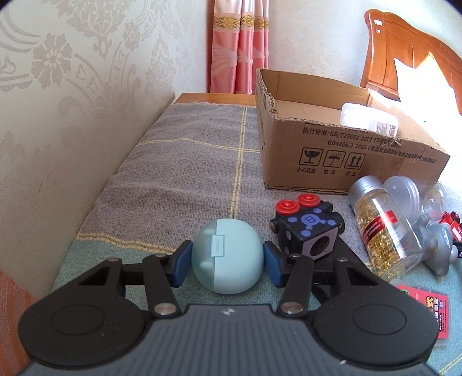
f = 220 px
(1) With x increasing rightward in the image, would sorting the list [the black cube toy, the pill bottle near <383, 228>] by descending x leave it unchanged?
Solution: no
(2) If a point cloud filter discards everything nearer than a cutoff distance, which of the black cube toy or the white bottle near <370, 120> could survive while the other is cut?
Solution: the white bottle
(3) In a y-up frame laid over the photo, is the y component of the offset vector from the pill bottle near <383, 228> toward the white bottle near <370, 120> negative or positive?
Solution: positive
(4) To make the pill bottle near <383, 228> as far from the camera as the white bottle near <370, 120>, which way would the pill bottle near <383, 228> need to move, toward the camera or away from the camera?
Solution: away from the camera
(5) When the pill bottle near <383, 228> is dragged toward the photo's centre, which side of it trails, right or left?
Solution: right
